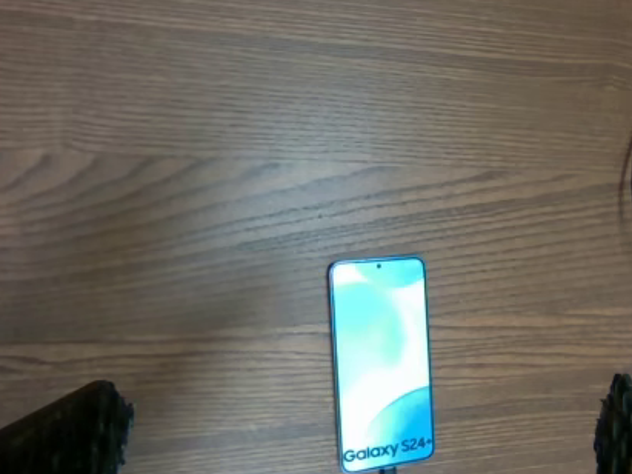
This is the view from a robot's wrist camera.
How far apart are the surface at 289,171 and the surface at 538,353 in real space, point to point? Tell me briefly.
Around 26 centimeters.
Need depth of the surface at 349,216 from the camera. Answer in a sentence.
That's 38 centimeters.
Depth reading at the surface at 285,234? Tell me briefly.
Around 37 centimeters.
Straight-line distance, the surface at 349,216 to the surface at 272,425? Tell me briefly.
About 16 centimeters, straight-line.
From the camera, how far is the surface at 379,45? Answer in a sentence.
The depth is 38 centimeters.
